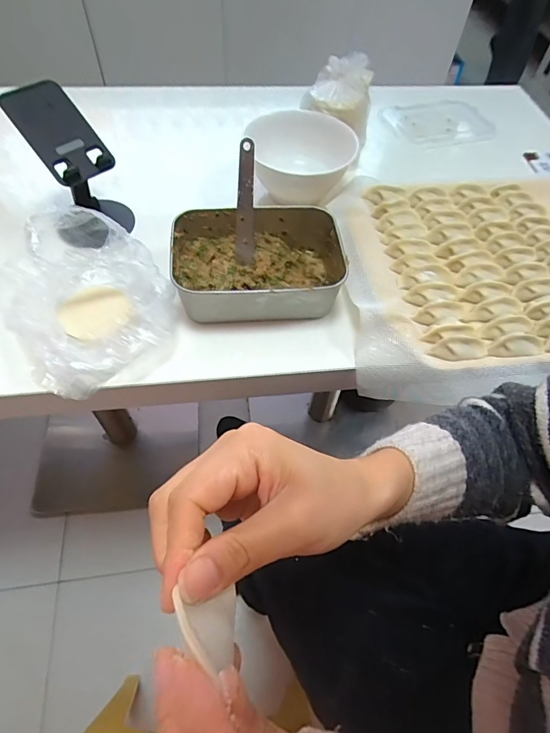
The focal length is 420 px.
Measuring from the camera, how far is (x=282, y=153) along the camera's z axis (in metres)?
0.583

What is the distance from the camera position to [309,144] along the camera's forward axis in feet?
1.930

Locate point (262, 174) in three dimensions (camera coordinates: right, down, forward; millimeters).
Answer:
(-16, -237, 521)

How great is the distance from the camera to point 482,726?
342 mm

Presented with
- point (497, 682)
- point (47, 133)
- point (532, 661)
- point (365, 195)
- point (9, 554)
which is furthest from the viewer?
point (9, 554)

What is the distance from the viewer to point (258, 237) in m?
0.491

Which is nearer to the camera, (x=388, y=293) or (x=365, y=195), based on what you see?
(x=388, y=293)

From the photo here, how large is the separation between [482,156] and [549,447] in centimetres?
65.6

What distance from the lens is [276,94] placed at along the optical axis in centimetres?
75.4

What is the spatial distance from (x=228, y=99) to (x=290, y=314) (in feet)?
1.804

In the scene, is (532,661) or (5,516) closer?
(532,661)

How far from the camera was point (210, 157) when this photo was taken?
0.904 metres

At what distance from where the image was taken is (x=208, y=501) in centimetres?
18.0

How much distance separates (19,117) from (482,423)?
0.542m

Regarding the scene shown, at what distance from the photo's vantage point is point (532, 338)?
44.1 centimetres

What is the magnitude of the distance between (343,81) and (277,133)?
0.120 metres

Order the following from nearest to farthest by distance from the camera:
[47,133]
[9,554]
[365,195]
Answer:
[47,133]
[365,195]
[9,554]

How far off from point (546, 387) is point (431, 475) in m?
0.126

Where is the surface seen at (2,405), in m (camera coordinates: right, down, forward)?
(-0.262, 0.038, 0.403)

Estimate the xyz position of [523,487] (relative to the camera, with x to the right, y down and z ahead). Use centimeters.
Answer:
(18.5, 9.0, 31.3)

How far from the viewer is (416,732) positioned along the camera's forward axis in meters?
0.363

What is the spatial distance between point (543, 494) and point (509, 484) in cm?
2.7

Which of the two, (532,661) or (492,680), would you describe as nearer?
(532,661)
